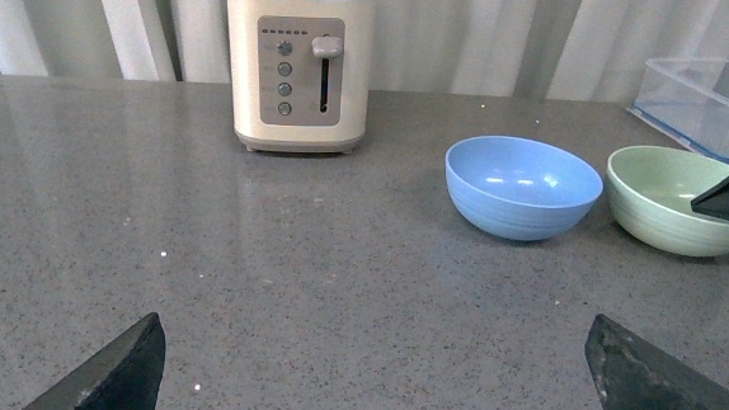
Input: Is the closest approach of the TCP's axis to the cream toaster at (300, 12) within 2cm? Reply YES or NO.
Output: NO
Input: For this image, determine the depth of the cream toaster at (300, 12). (in cm)
Output: 48.3cm
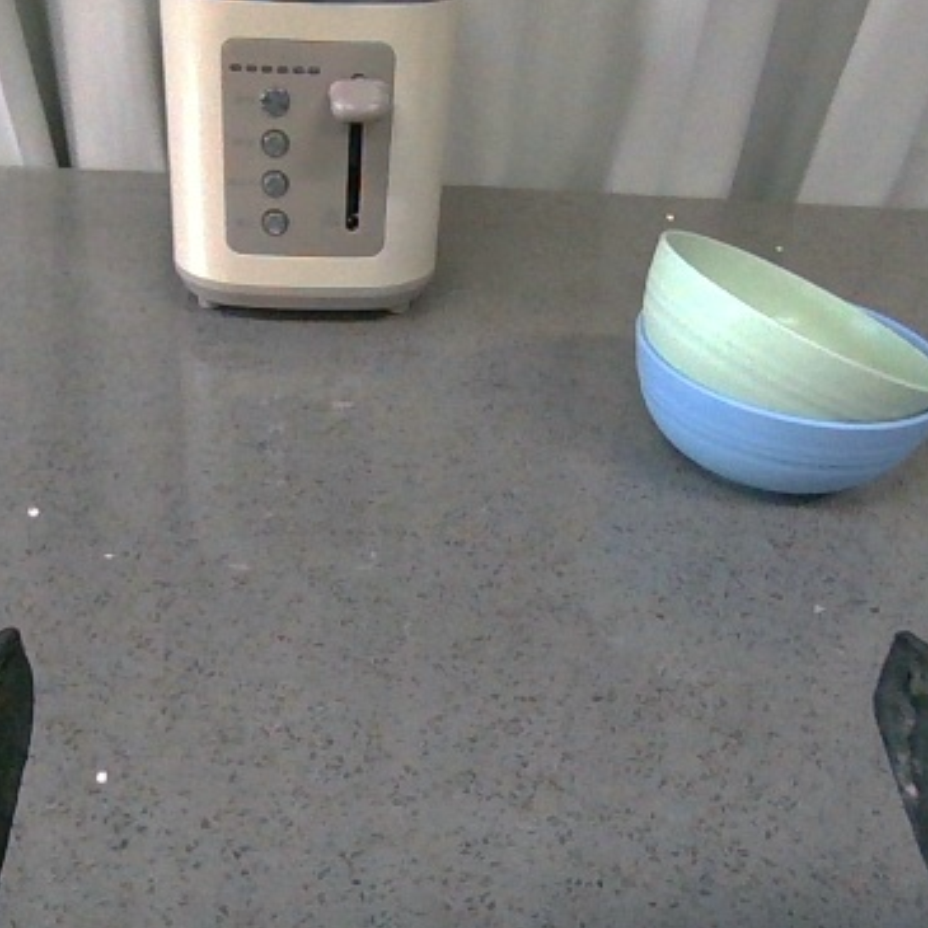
Input: Is the closest approach of the TCP's axis to the cream toaster at (308, 31) within 1.7cm? Reply YES or NO.
Output: NO
Input: For this image, determine the depth of the cream toaster at (308, 31). (in cm)
Output: 48.6cm
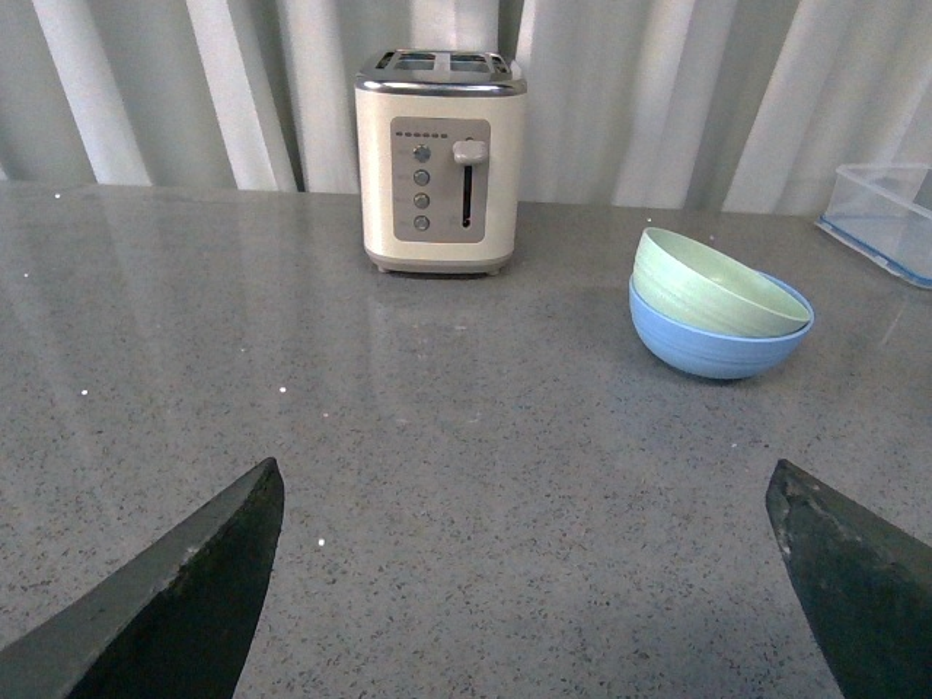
Input: Is the closest approach of the TCP's axis to the cream toaster at (439, 112) within 1cm? Reply YES or NO.
Output: NO
Input: For this image, determine the depth of the blue bowl at (701, 353). (in cm)
Output: 41.2cm
